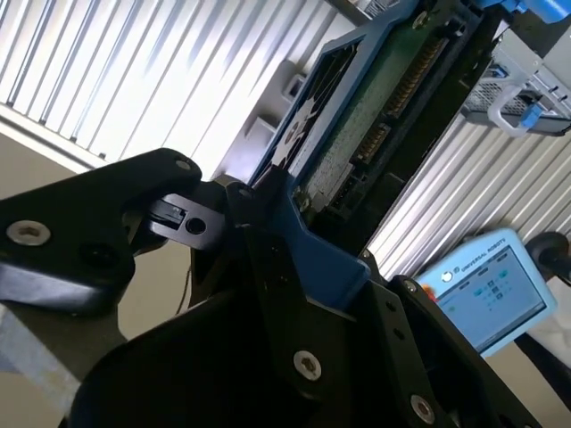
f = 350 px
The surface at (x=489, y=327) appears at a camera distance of 58.9 centimeters.
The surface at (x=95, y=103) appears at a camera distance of 46.0 centimeters.
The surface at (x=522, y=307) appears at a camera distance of 58.6 centimeters.
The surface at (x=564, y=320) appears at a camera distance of 76.2 centimeters.
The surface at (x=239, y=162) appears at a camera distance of 48.5 centimeters.
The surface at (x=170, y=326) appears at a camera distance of 7.0 centimeters.
